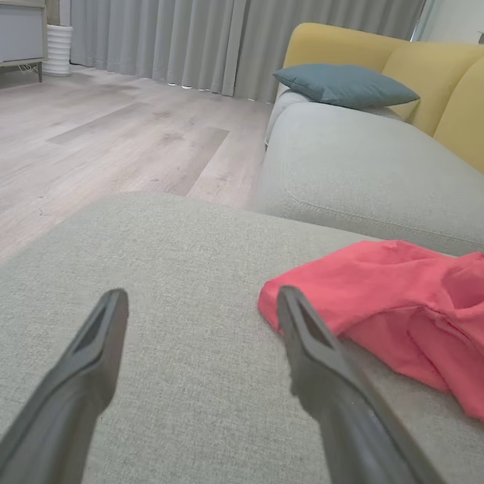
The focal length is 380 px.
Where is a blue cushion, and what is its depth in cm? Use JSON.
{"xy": [357, 88], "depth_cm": 156.9}
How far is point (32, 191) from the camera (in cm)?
126.8
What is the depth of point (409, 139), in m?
1.147
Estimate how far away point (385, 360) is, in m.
0.257
